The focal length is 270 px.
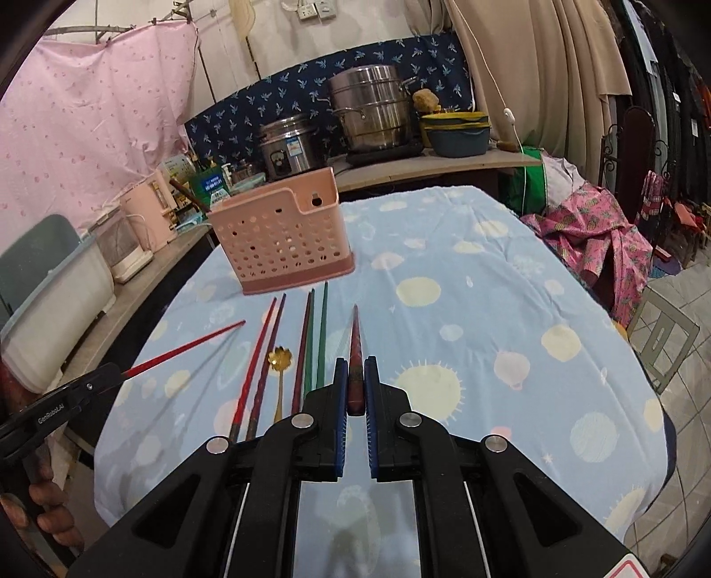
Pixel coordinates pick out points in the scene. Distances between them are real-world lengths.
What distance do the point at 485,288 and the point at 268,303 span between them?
29.2 centimetres

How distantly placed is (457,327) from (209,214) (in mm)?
343

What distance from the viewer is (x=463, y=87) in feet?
2.808

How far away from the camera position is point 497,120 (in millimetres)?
900

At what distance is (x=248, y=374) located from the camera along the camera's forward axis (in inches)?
10.98

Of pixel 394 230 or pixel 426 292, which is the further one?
pixel 394 230

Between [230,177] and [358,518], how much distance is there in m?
1.355

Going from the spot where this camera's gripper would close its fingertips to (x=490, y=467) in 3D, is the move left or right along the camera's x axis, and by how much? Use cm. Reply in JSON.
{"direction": "right", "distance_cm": 3.1}

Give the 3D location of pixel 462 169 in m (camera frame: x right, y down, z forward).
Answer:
(0.298, -0.368, 0.682)

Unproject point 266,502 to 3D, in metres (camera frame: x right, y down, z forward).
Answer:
(-0.019, 0.042, 0.044)

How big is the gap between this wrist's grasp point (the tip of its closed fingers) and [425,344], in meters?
0.149

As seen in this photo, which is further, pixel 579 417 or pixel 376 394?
pixel 579 417

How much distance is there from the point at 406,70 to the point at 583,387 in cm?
133.2

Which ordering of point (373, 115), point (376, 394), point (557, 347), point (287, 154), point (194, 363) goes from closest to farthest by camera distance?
point (376, 394) < point (557, 347) < point (194, 363) < point (373, 115) < point (287, 154)

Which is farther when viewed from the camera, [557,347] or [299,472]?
[557,347]

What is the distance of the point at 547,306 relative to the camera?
9.95 inches

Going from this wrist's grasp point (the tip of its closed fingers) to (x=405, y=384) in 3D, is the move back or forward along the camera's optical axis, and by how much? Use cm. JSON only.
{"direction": "forward", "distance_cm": 10.5}

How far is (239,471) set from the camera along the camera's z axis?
5.8cm

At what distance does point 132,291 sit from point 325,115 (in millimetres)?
1080

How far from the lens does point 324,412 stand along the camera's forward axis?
82 millimetres

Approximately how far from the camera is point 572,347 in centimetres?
20.5

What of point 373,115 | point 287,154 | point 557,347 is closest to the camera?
point 557,347

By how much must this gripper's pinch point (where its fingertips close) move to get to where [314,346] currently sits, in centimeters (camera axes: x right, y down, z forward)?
(-4.7, 1.5, 16.7)

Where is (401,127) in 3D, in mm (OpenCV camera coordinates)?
(153, -602, 825)

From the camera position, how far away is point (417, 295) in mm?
320

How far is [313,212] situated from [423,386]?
24.3 centimetres

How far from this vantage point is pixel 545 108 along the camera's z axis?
0.798 metres
